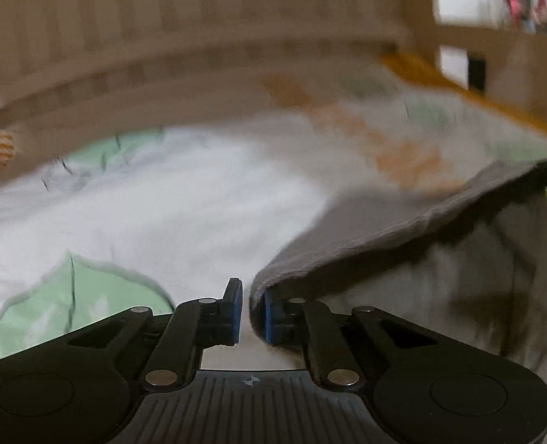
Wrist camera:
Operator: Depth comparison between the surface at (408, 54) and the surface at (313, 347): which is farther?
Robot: the surface at (408, 54)
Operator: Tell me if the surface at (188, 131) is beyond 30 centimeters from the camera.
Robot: yep
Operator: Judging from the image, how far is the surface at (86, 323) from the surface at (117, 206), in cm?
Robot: approx. 17.2 centimeters
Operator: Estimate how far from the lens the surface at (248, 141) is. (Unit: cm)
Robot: approx. 45.6 centimeters
